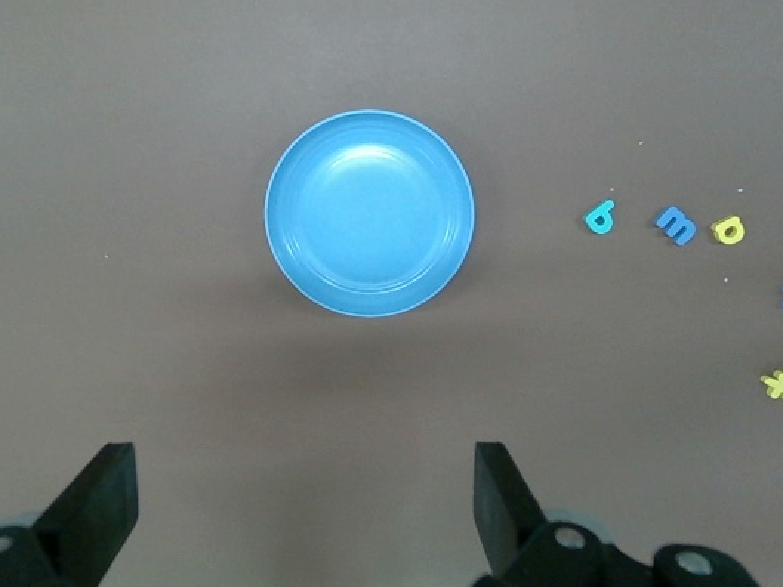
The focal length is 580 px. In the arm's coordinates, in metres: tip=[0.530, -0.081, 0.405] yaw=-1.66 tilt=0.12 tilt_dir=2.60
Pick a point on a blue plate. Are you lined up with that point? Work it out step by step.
Blue plate: pixel (370, 198)
Spot straight below the gripper: (354, 221)
Error right in the picture: about 0.016 m
Error up in the picture: about 0.022 m
Picture right, in the arm's axes = (cos(yaw), sin(yaw)) = (cos(-1.66), sin(-1.66)) = (-0.089, -0.996)
Picture up, in the arm's axes = (-sin(yaw), cos(yaw)) = (0.996, -0.089)
Move = error right * picture right + error up * picture up = 0.016 * (-0.089, -0.996) + 0.022 * (0.996, -0.089) = (0.020, -0.018) m
Goal = tip + move = (0.530, -0.081) + (0.020, -0.018) = (0.550, -0.099) m
Distance to move = sqrt(0.020^2 + (-0.018)^2) = 0.027 m
Lined up (within 0.02 m)? 0.027 >= 0.02, so no
